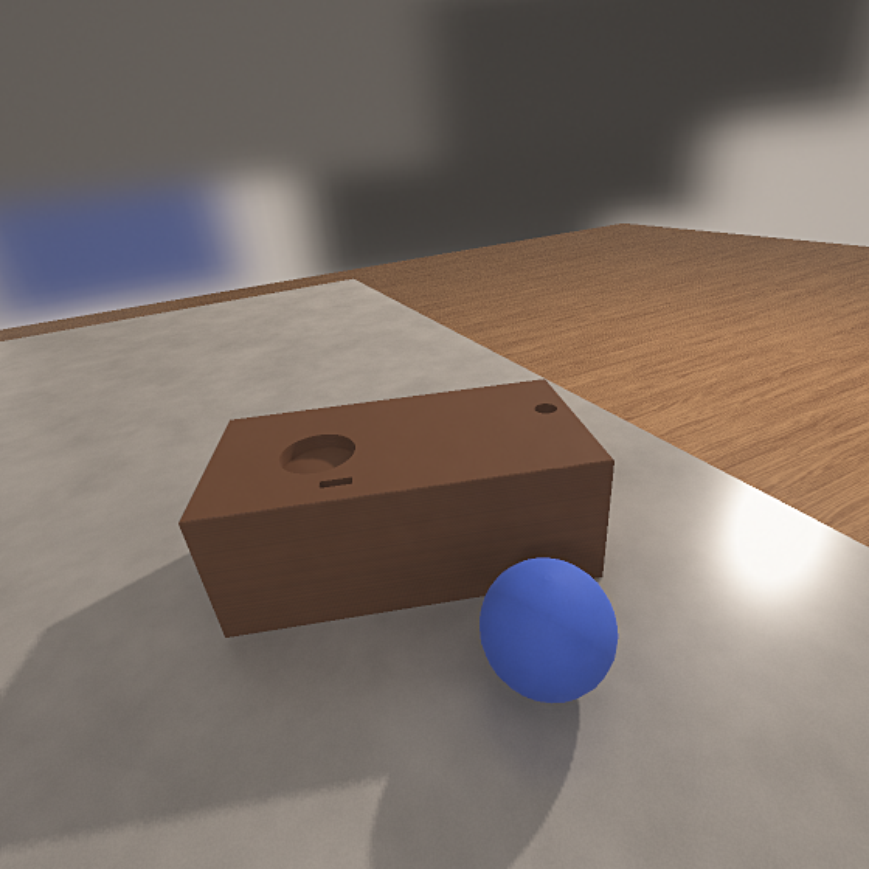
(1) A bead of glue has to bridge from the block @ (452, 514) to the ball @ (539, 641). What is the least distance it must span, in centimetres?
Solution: 2
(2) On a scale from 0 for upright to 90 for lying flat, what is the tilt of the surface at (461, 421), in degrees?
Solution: 90
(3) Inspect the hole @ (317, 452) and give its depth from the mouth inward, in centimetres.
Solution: 1
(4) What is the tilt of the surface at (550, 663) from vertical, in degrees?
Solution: 23
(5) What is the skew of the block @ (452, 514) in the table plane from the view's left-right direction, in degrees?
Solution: 7
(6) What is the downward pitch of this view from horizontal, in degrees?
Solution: 29
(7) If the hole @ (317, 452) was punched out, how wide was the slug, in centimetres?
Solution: 4
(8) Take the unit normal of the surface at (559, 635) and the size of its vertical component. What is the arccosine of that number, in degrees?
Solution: 47
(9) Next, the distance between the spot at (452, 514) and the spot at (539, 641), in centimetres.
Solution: 7
